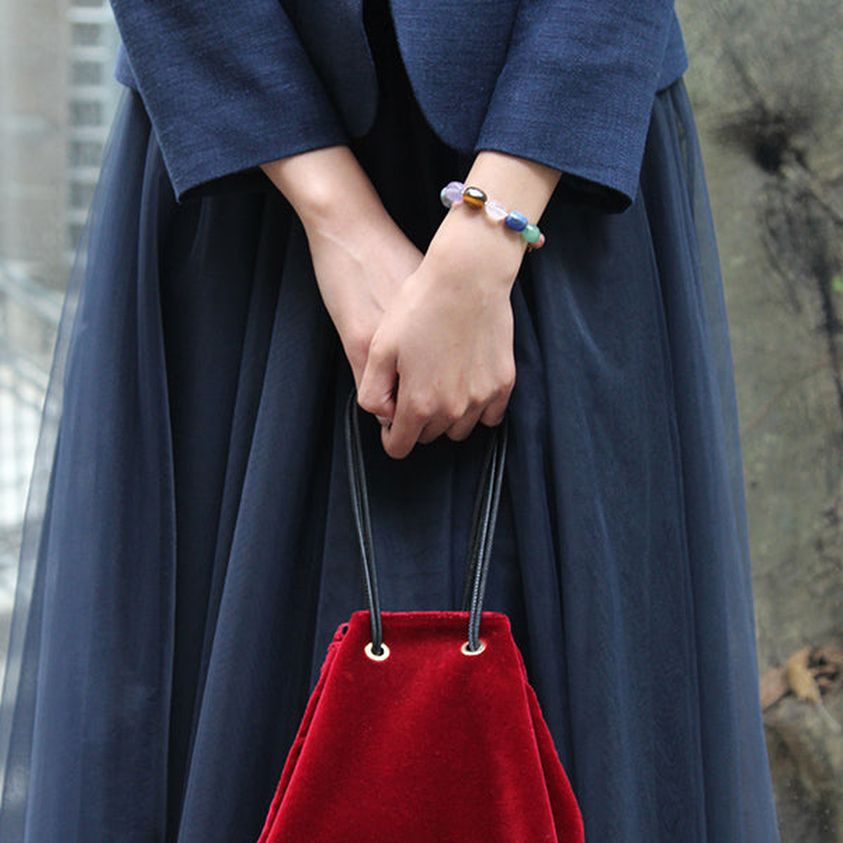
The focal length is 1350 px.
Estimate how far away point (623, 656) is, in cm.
86.9
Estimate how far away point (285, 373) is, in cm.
87.5
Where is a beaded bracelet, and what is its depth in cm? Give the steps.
Position in the image: (492, 211)
Edges: (446, 186), (544, 239)
Size in the image = √((544 - 446)² + (239 - 186)²) = 111 px
Physical size ≈ 6.8 cm
Distance = focal length · physical size / size in the image = 1350 · 6.8 / 111 = 82.7 cm
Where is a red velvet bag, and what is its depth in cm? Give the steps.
Position in the image: (425, 718)
Edges: (416, 840), (500, 432)
Size in the image = √((500 - 416)² + (840 - 432)²) = 417 px
Physical size ≈ 24.4 cm
Distance = focal length · physical size / size in the image = 1350 · 24.4 / 417 = 79.0 cm
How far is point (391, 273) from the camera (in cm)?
84.6
